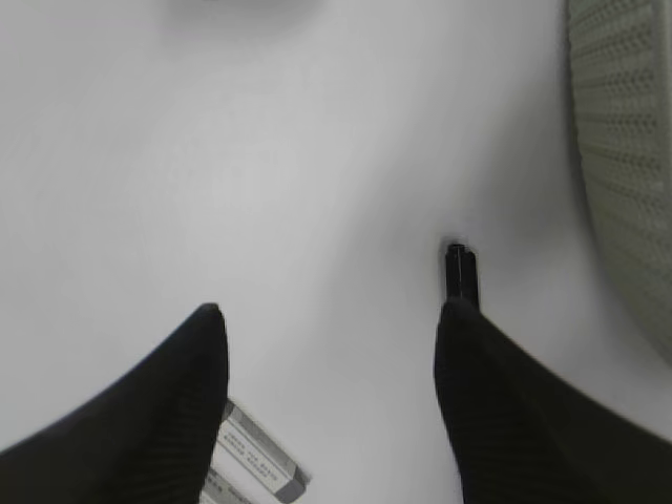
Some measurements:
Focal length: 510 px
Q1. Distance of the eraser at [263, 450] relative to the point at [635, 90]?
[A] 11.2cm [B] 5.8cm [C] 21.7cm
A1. C

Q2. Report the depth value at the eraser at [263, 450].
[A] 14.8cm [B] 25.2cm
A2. B

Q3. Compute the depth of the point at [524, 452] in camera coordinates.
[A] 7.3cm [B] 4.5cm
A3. A

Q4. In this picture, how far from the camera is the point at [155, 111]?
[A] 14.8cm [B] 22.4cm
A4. B

